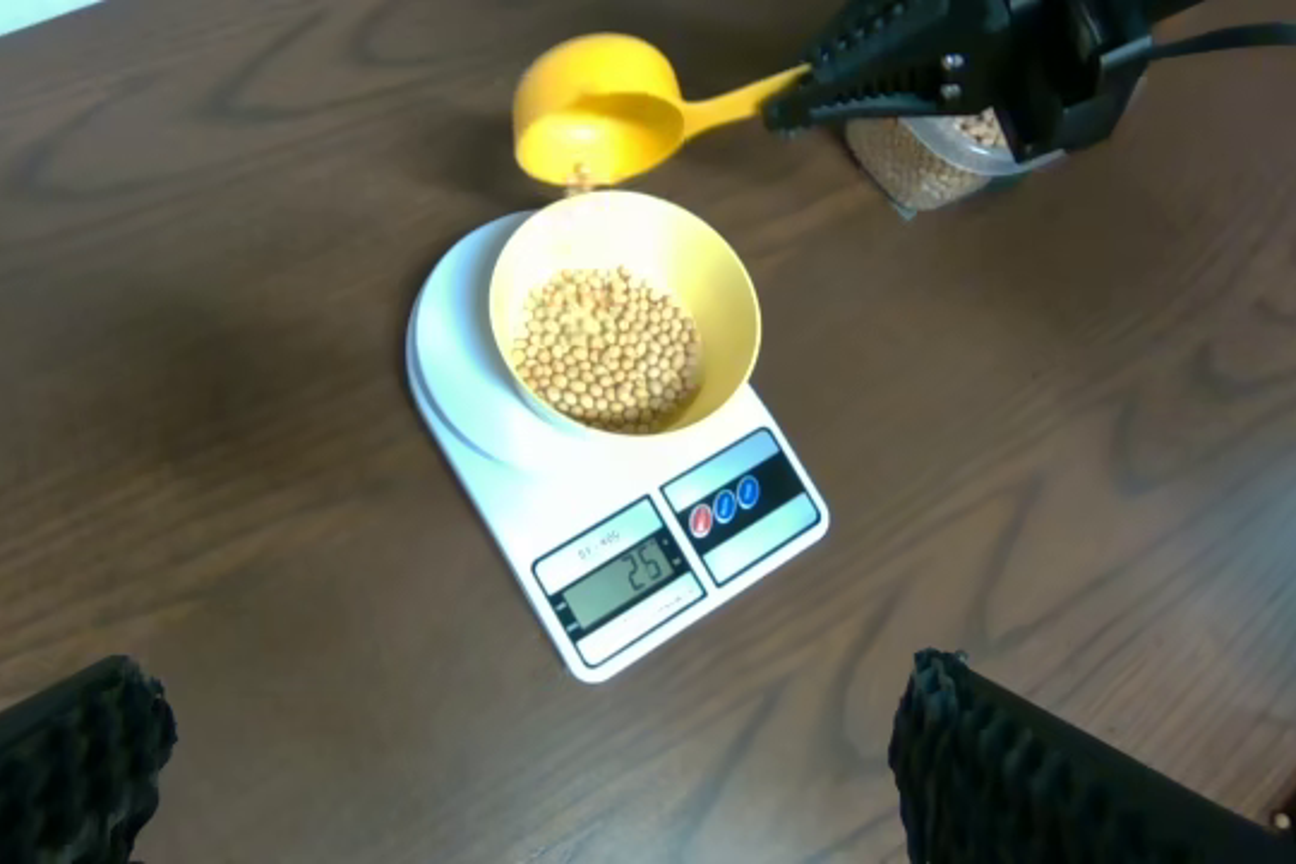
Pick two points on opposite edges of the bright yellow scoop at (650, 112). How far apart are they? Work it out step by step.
Real size ≈ 8.8 cm
Endpoints: (514, 112), (757, 112)
Apparent size = 757 - 514 = 243 px
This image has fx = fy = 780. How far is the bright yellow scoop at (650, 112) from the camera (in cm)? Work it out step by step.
Distance = focal length * real size / apparent size = 780 * 8.8 / 243 = 28.2 cm
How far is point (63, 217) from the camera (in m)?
0.413
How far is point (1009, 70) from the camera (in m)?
0.252
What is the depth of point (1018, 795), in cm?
7.8
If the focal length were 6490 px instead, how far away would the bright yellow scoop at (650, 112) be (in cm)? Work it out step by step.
Distance = focal length * real size / apparent size = 6490 * 8.8 / 243 = 235.0 cm
